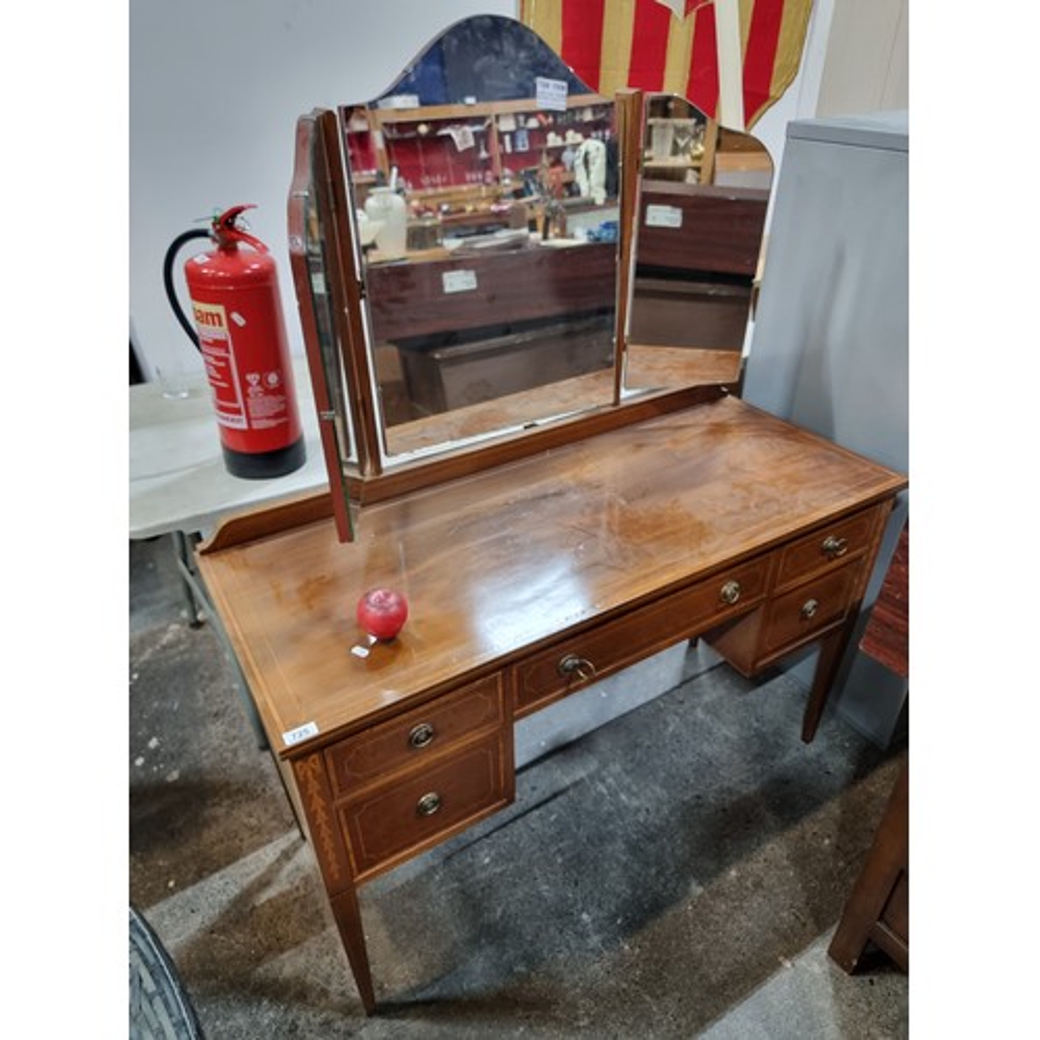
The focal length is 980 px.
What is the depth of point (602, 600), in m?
1.59
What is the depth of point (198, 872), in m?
2.06
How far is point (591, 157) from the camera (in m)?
1.75
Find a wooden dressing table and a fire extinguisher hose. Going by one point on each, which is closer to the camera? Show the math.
Wooden dressing table: at (508, 541), depth ~ 171.3 cm
Fire extinguisher hose: at (169, 279), depth ~ 213.1 cm
Compare the depths: 171.3 < 213.1
Closer: wooden dressing table
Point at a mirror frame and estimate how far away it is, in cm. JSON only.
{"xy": [356, 348], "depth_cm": 167.8}
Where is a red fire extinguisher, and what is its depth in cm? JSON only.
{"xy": [242, 348], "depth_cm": 182.2}
